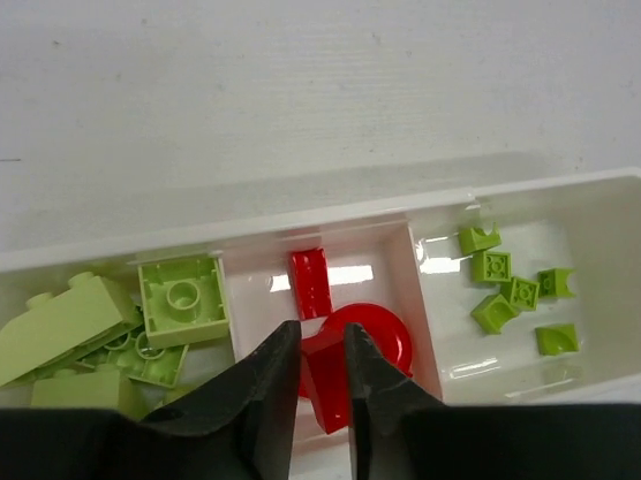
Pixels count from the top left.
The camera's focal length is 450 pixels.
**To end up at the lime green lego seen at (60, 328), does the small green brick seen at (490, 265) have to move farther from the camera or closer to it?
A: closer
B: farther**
A

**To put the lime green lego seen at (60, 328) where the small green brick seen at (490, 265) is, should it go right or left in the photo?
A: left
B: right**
B

